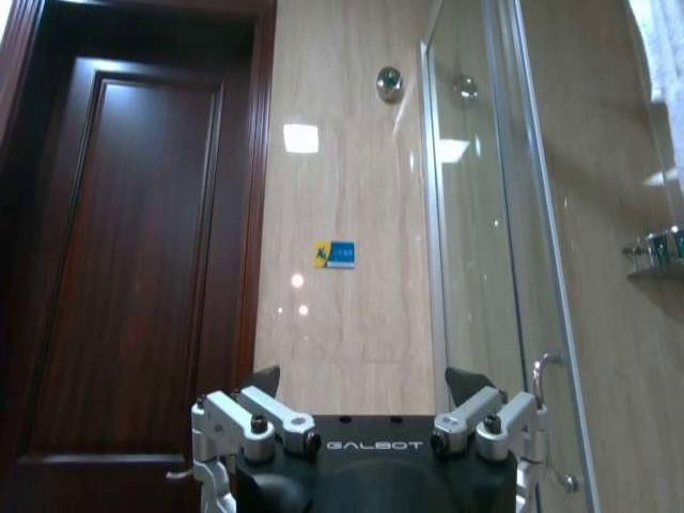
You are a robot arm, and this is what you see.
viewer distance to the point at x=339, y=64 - 114.4 centimeters.
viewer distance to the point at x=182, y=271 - 104.3 centimeters.
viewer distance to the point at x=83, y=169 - 108.8 centimeters.
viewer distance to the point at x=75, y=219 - 105.0 centimeters.
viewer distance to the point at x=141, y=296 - 101.8 centimeters.
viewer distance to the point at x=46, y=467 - 89.4 centimeters.
